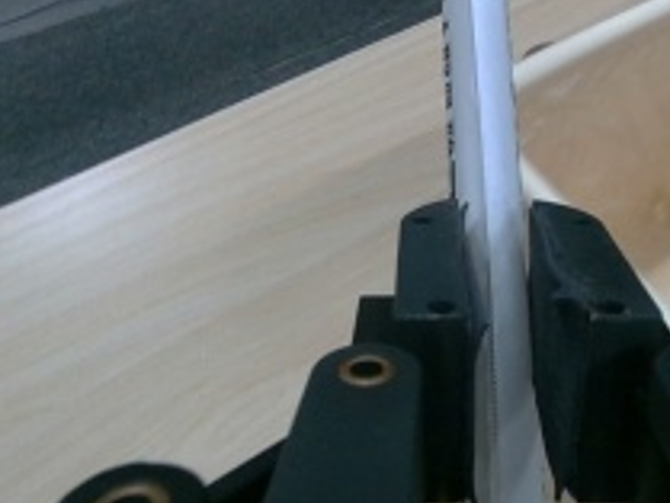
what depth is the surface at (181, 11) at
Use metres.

Estimated at 1.526 m.

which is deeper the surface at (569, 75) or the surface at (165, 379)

The surface at (165, 379), I'd say.

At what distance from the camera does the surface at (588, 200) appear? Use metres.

Somewhere near 0.285 m.

